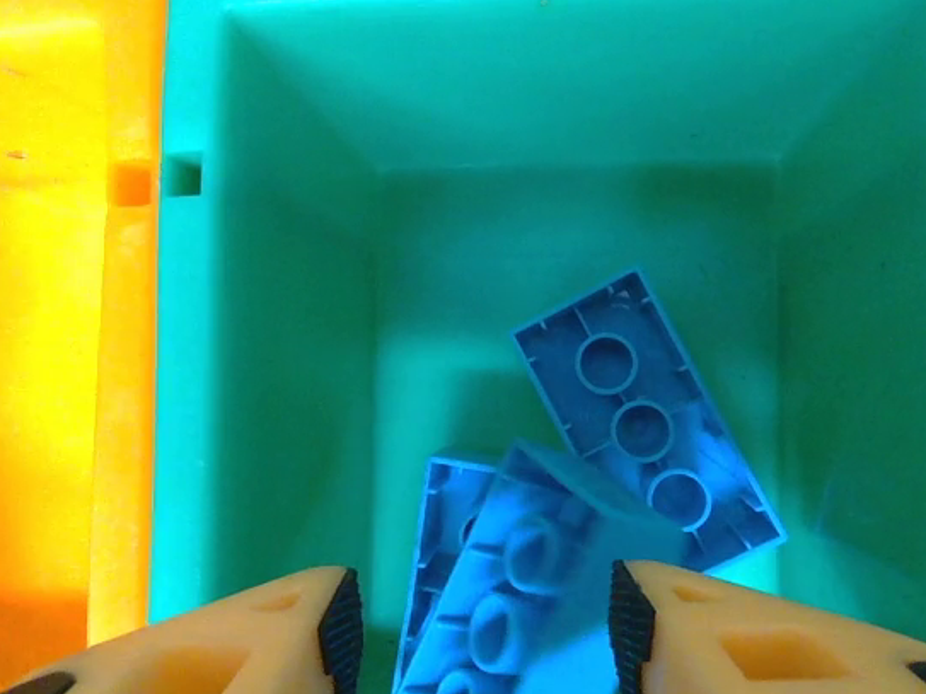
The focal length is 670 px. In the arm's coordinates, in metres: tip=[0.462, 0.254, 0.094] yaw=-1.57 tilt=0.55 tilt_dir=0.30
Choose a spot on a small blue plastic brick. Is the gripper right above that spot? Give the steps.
Small blue plastic brick: pixel (630, 404)
Spot straight below the gripper: (505, 559)
Offset right in the image ~ 0.022 m
Offset up in the image ~ 0.025 m
Image right, in the arm's axes = (cos(yaw), sin(yaw)) = (cos(-1.57), sin(-1.57)) = (0.001, -1.000)
Image up, in the arm's axes = (-sin(yaw), cos(yaw)) = (1.000, 0.001)
Move = offset right * image right + offset up * image up = 0.022 * (0.001, -1.000) + 0.025 * (1.000, 0.001) = (0.025, -0.022) m
Goal = tip + move = (0.462, 0.254) + (0.025, -0.022) = (0.487, 0.232) m
Length of the move = sqrt(0.025**2 + (-0.022)**2) = 0.033 m
Lined up (within 0.02 m)? 0.033 >= 0.02, so no
